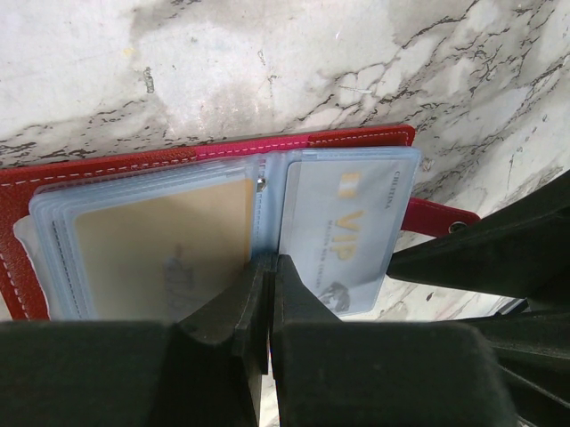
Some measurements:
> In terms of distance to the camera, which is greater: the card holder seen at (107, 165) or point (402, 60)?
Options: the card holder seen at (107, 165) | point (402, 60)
point (402, 60)
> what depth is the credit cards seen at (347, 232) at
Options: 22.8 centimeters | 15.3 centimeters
15.3 centimeters
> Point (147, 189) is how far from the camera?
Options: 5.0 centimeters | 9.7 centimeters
9.7 centimeters
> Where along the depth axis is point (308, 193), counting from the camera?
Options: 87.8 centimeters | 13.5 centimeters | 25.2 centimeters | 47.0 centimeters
13.5 centimeters
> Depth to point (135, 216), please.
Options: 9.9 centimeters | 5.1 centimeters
9.9 centimeters
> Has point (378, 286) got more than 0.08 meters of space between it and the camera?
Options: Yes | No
Yes
